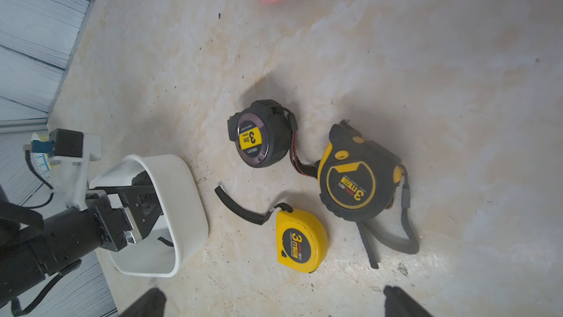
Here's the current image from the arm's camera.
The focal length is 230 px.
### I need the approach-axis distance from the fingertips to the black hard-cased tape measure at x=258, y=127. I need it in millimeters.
145 mm ahead.

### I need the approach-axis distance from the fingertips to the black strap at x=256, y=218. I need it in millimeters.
166 mm ahead.

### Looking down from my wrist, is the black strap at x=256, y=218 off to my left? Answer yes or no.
yes

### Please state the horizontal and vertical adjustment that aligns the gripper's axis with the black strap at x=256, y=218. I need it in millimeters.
The gripper should go 26 mm to the left and 102 mm down.

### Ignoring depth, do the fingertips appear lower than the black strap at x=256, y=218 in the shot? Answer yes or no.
Yes.

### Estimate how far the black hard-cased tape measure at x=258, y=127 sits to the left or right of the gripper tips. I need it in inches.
Around 0.7 in to the left.

